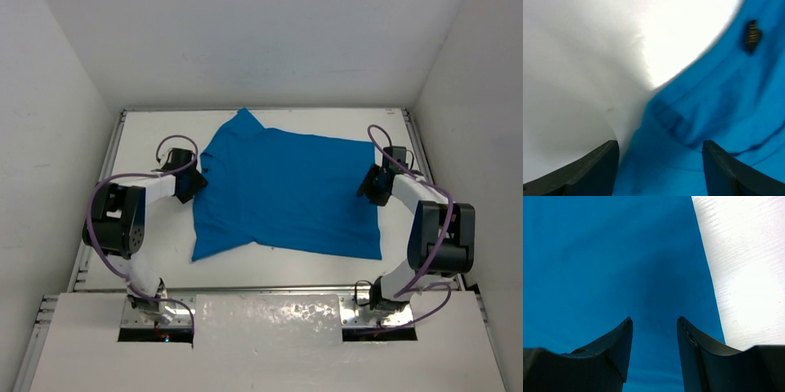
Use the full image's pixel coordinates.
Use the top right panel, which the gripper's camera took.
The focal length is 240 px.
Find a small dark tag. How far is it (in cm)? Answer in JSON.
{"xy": [753, 34], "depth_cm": 14.9}
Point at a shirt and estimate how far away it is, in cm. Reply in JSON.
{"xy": [661, 146], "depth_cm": 16.0}
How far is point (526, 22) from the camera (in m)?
0.11
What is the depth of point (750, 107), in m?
0.17
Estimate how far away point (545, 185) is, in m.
0.08
